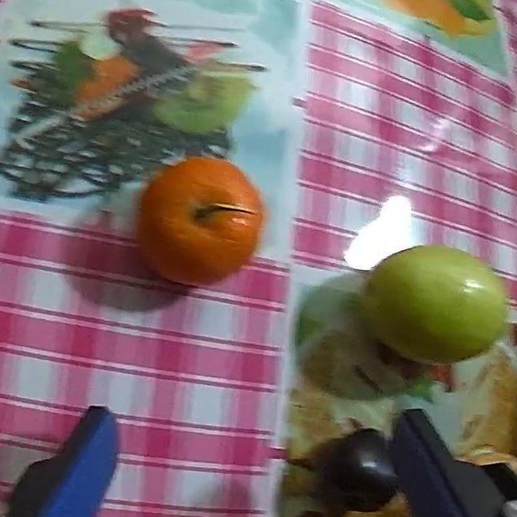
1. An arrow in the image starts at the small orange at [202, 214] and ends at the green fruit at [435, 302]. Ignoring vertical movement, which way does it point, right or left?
Right.
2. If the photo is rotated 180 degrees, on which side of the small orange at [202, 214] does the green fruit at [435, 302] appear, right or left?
Left.
